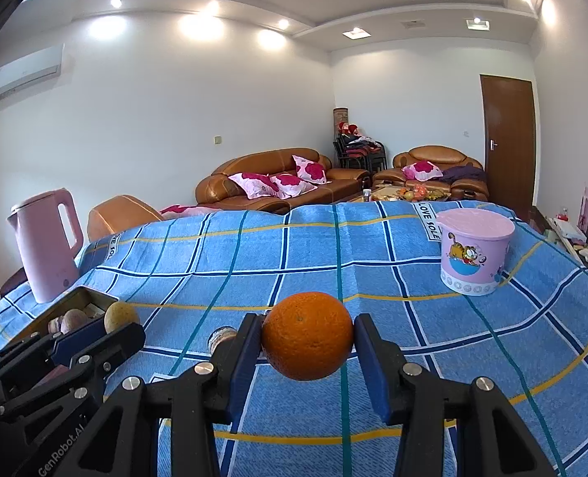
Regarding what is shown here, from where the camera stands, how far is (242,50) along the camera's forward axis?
2.550 metres

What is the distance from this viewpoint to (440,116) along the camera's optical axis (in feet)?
10.247

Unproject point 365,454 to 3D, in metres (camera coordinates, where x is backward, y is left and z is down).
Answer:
(-0.108, -0.042, 0.131)

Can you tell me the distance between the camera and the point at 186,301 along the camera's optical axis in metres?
0.304

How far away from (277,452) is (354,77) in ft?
15.848

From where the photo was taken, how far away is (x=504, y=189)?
9.202 feet

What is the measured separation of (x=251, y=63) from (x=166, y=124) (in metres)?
1.456

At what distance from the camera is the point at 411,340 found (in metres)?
0.200

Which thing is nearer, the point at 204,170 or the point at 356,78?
the point at 204,170

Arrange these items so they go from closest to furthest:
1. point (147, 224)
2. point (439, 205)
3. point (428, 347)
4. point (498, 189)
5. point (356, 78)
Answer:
point (428, 347), point (439, 205), point (147, 224), point (498, 189), point (356, 78)

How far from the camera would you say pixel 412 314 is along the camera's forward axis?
0.233m

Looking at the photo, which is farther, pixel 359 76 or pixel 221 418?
pixel 359 76

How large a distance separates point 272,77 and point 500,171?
3601mm

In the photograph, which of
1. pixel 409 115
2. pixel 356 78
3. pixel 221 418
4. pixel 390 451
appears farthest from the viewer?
pixel 356 78

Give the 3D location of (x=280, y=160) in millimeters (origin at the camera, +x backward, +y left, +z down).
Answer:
(-3028, 165, -958)

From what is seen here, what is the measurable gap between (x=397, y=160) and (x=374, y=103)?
118.9 cm

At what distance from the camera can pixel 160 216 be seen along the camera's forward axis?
1164mm

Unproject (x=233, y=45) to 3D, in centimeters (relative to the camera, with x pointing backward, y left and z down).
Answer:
(-244.2, 77.8, -243.3)

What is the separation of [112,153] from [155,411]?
2503 mm

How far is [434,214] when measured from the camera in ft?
1.220

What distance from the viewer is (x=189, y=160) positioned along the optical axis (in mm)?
2420

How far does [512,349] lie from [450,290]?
0.116 m

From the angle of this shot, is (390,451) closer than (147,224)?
Yes
